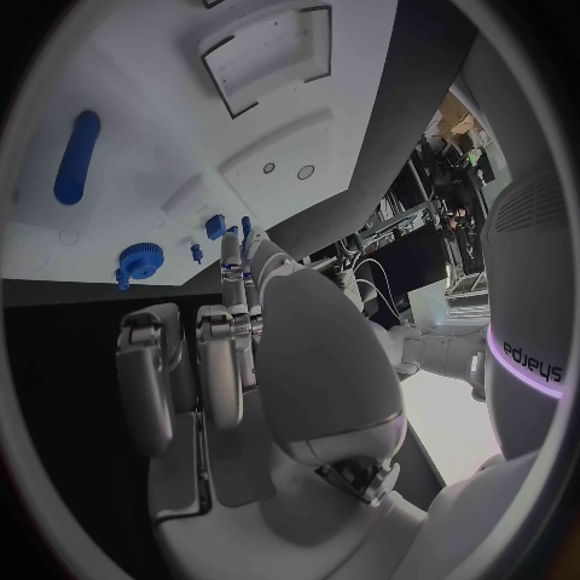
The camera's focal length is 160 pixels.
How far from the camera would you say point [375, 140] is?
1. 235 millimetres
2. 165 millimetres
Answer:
2
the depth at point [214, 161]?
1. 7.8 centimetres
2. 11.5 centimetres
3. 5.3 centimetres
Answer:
2
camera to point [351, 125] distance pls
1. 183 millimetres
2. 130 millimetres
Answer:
2
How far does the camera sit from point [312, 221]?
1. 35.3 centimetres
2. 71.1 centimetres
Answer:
1
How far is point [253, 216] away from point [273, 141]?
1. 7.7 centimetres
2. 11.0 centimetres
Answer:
2
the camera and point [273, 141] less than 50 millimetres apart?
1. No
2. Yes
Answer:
1
